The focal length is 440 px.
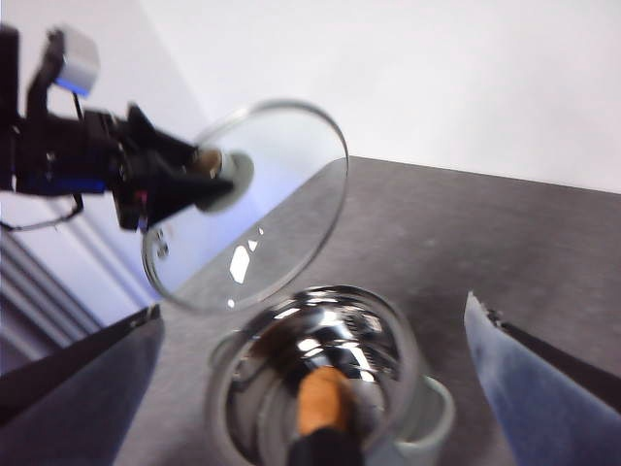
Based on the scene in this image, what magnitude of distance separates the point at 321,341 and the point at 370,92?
0.571 meters

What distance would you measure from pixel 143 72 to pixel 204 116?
0.227 meters

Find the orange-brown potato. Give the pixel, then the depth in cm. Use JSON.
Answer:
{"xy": [325, 401], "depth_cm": 47.9}

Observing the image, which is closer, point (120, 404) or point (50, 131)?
point (120, 404)

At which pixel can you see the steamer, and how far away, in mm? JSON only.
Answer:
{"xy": [412, 365], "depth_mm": 414}

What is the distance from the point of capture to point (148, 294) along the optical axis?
122.7cm

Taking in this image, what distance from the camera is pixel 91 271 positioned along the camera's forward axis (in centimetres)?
113.7

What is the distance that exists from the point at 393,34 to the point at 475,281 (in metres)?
0.457

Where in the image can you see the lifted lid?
(261, 204)

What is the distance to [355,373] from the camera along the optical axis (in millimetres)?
92

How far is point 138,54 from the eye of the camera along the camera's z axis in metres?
1.267

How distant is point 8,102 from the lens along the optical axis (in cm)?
32.5

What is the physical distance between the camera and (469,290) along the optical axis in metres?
0.639

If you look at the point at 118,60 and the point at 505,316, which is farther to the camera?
the point at 118,60

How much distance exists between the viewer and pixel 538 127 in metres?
0.705

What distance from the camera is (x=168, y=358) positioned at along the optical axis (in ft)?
2.521

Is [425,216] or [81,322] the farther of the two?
[81,322]

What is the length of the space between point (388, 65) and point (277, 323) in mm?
552

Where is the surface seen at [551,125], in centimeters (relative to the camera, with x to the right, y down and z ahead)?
(36.4, -16.6, 68.7)

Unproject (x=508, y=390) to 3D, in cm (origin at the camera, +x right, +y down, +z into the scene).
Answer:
(4.0, 3.3, 9.2)
